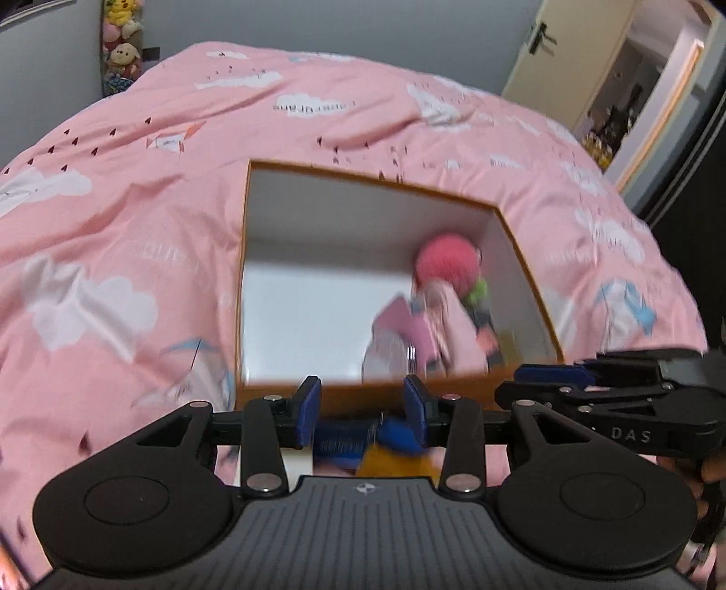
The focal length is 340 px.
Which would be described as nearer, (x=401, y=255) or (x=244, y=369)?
(x=244, y=369)

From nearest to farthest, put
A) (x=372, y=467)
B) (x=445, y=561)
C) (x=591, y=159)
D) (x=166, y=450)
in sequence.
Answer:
(x=445, y=561), (x=166, y=450), (x=372, y=467), (x=591, y=159)

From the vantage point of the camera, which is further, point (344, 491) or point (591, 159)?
point (591, 159)

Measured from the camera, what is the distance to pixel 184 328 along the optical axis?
0.877ft

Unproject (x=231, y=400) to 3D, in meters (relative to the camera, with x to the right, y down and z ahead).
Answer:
(-0.119, 0.087, 0.279)

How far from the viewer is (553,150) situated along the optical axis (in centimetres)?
97.3

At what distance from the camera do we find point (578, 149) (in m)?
1.11

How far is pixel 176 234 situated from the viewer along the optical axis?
1.037 ft

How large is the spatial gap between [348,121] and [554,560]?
683 millimetres

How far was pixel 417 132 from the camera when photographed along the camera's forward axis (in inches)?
27.17

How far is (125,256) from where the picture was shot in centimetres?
27.8

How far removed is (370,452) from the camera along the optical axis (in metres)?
0.23

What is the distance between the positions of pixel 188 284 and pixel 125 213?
168 mm

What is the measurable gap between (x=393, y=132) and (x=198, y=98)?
41.8 cm

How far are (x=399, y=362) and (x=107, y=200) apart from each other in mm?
398

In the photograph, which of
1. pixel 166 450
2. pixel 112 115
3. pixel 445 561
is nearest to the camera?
pixel 445 561

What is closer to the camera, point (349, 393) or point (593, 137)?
point (349, 393)

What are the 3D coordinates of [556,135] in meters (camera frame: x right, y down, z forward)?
(0.815, -0.710, 1.135)

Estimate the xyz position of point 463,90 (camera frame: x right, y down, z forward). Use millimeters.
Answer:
(395, -842, 1108)

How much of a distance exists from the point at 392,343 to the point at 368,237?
0.524ft

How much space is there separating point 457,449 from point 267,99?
2.461 ft

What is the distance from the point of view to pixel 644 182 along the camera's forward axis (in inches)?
60.81

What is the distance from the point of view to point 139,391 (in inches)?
8.02
